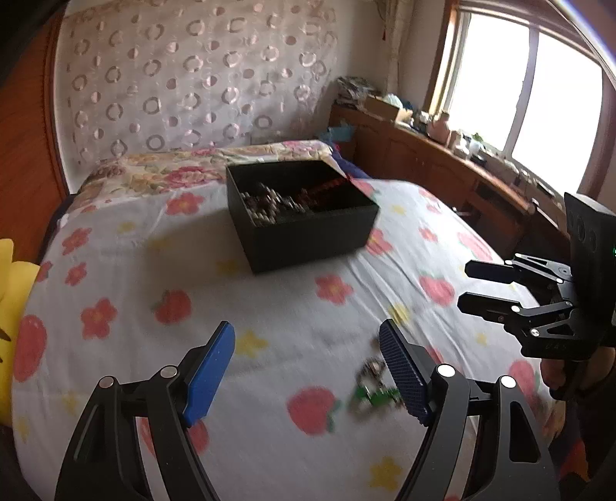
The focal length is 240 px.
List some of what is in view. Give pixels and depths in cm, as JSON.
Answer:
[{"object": "loose jewelry", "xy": [372, 385], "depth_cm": 15.1}, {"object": "bed", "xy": [270, 316], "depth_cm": 18.3}]

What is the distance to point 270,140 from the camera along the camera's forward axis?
190.3cm

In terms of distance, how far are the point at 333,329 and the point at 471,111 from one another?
2.08m

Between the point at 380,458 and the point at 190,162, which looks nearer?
the point at 380,458

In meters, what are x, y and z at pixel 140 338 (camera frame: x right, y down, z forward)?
(-0.129, 0.059, 0.143)

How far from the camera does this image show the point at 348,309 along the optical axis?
200 mm

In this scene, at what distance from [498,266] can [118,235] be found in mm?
413

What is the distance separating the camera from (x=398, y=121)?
1.44 meters

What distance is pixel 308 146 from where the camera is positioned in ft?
4.08

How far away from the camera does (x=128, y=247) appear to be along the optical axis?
20.7 cm

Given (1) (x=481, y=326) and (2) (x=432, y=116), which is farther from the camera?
(2) (x=432, y=116)

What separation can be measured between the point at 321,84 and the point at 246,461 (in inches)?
91.44

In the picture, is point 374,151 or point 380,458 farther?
point 374,151

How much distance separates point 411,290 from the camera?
22.7cm

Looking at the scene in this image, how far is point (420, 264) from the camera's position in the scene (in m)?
0.26

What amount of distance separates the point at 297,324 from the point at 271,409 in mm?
71

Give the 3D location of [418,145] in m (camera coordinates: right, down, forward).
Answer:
(0.720, -0.756, 1.286)

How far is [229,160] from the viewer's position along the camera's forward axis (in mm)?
1038
